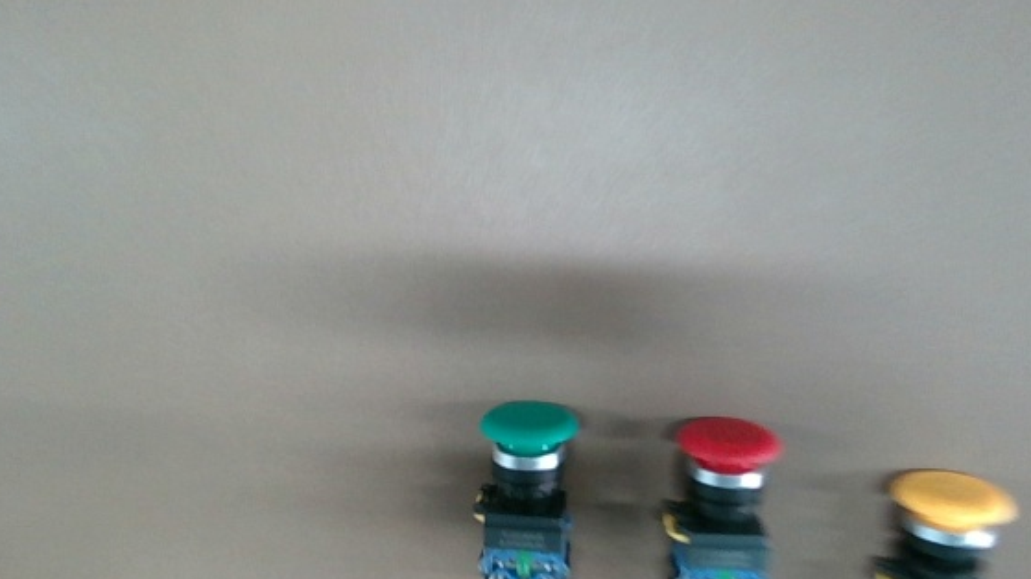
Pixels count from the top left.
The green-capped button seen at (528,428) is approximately 37 mm in width.
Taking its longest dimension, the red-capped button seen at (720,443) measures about 38 mm.
